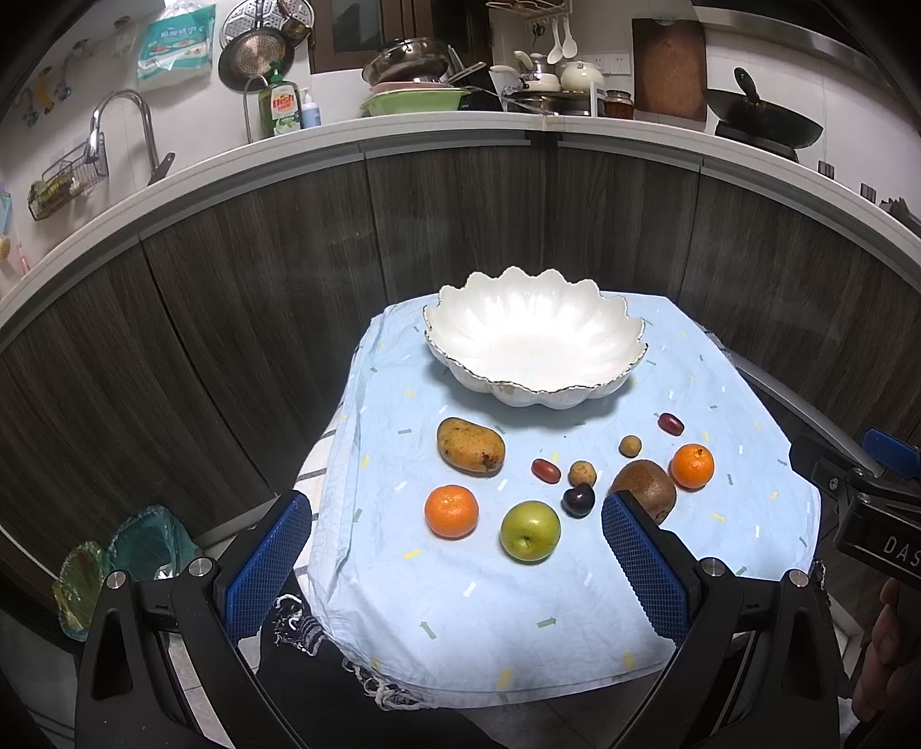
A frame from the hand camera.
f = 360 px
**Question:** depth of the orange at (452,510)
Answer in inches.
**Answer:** 10.6

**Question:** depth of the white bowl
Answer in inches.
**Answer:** 19.8

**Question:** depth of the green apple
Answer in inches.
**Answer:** 9.5

